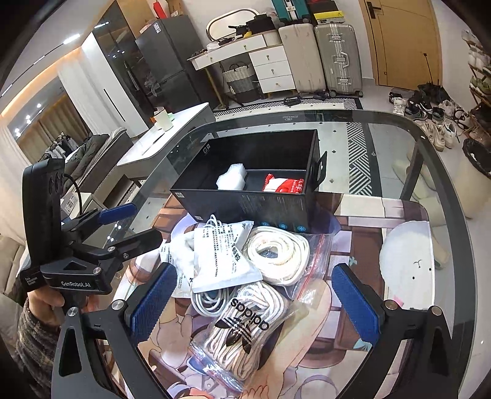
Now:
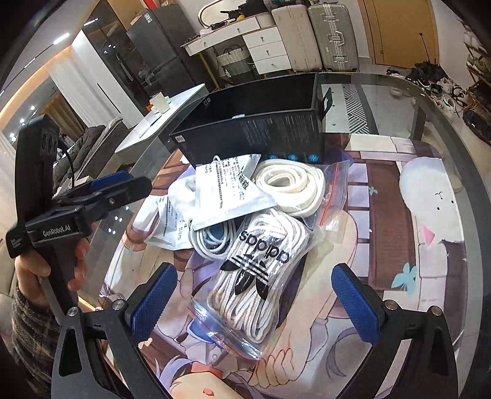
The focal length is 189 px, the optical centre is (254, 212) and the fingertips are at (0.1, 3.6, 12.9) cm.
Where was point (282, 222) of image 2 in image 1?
[265, 296]
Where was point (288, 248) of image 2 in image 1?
[269, 318]
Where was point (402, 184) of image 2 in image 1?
[382, 254]
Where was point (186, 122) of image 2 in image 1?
[185, 174]
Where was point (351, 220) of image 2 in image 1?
[328, 289]
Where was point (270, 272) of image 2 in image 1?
[253, 335]
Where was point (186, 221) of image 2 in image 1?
[186, 276]
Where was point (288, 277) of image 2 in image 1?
[267, 337]
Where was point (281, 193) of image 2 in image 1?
[268, 264]
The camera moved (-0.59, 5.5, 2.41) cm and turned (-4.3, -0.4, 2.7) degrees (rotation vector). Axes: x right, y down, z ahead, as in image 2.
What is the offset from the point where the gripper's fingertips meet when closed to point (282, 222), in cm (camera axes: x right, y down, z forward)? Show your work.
Match in image 1: (265, 296)
Lens distortion: too large to triangulate
Depth ≈ 13.7 cm
Right of the camera = (x - centre x) · depth / focal length = (282 - 254) · 13.7 / 189 = 2.0 cm
Down from the camera = (y - centre y) · depth / focal length = (222 - 212) · 13.7 / 189 = 0.7 cm
Offset = (right, down, depth) - fingertips = (2.0, 0.7, 13.7) - (0.1, 3.6, 12.9) = (1.9, -2.9, 0.8) cm
Would closing now pinch that exact spot? no
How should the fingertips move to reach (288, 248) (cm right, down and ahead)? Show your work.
Match in image 1: (269, 318)
Lens distortion: too large to triangulate
Depth ≈ 12.4 cm
Right of the camera = (x - centre x) · depth / focal length = (288 - 254) · 12.4 / 189 = 2.2 cm
Down from the camera = (y - centre y) · depth / focal length = (248 - 212) · 12.4 / 189 = 2.4 cm
Offset = (right, down, depth) - fingertips = (2.2, 2.4, 12.4) - (0.1, 3.6, 12.9) = (2.1, -1.2, -0.5) cm
Would closing now pinch that exact spot? maybe
